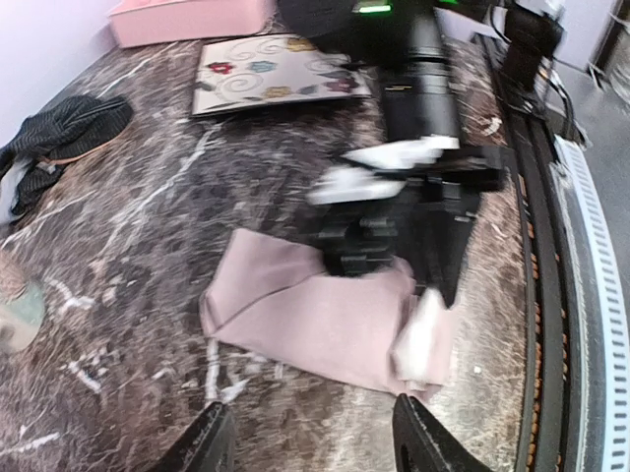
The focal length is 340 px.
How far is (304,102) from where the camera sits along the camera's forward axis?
37.7cm

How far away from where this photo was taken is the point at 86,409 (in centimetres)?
18.9

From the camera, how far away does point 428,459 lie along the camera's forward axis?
6.4cm

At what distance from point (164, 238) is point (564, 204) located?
39.8 cm

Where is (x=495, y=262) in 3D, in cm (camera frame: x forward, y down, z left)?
(25.5, 2.1, -16.0)

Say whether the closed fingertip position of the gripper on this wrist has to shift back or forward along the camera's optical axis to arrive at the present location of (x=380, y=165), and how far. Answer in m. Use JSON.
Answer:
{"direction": "forward", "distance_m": 0.050}

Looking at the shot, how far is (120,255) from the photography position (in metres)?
0.264

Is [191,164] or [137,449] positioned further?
[191,164]

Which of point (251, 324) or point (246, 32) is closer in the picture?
point (251, 324)

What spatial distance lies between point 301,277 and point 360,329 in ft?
0.196

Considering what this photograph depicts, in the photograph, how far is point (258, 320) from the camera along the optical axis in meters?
0.232

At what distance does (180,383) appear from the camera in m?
0.205

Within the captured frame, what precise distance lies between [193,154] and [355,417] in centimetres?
28.5

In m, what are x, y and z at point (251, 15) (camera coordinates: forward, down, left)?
(0.470, -0.366, 0.091)

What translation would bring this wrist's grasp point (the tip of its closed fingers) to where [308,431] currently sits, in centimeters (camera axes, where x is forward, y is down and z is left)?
(9.7, 6.8, 0.1)

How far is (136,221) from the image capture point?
11.14 inches

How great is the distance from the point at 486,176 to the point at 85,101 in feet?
1.465

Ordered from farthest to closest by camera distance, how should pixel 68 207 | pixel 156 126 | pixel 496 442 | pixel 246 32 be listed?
pixel 246 32 → pixel 156 126 → pixel 68 207 → pixel 496 442

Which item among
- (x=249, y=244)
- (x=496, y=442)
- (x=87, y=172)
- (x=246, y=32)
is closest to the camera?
(x=496, y=442)

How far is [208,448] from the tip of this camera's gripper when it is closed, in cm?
3.5

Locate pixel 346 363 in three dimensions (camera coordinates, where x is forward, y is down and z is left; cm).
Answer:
(20.8, 8.2, -2.5)

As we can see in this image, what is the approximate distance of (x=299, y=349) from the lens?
8.53 inches

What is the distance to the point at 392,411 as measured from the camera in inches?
7.66

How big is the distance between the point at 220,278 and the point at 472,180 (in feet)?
0.609

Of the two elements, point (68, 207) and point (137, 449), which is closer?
point (137, 449)

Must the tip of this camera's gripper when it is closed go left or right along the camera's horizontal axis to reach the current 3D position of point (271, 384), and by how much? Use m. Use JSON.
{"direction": "left", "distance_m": 0.026}

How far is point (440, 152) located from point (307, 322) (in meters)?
0.137
